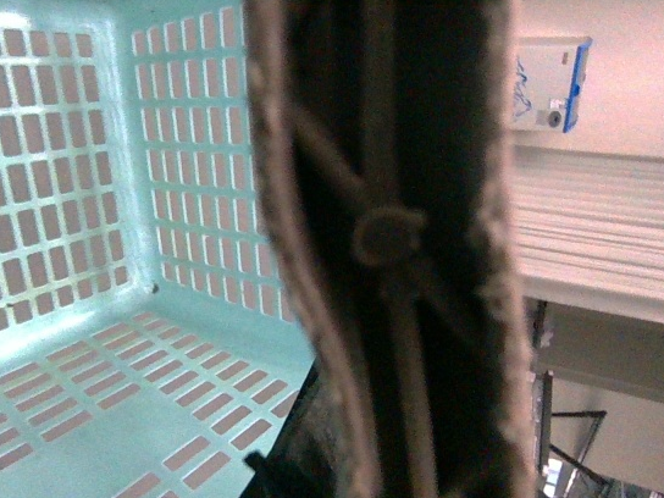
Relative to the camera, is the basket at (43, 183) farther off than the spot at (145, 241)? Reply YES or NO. NO
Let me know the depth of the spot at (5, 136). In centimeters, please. 25.7
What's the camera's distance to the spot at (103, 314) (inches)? 12.7
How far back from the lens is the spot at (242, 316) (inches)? 12.1
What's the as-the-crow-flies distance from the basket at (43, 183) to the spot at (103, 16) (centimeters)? 10.4
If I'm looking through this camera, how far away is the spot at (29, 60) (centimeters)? 25.7
